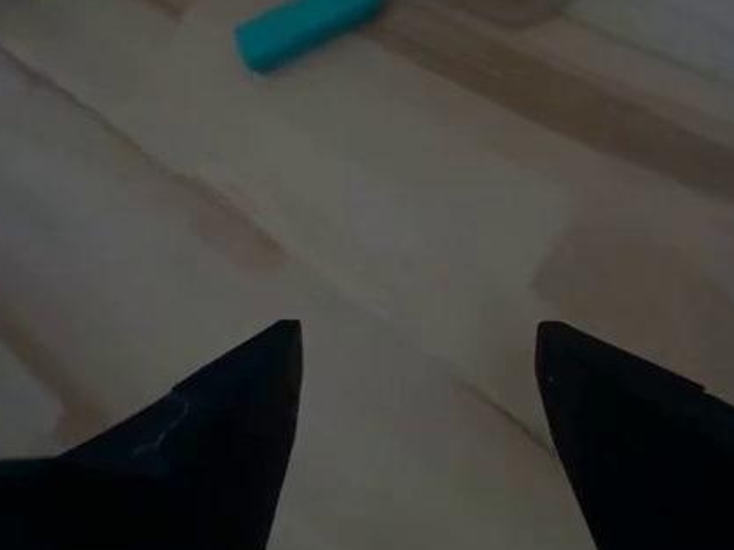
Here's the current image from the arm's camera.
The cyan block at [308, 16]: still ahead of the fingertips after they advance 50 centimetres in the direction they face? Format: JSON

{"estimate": false}

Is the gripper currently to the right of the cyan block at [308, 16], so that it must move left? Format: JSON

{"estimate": true}

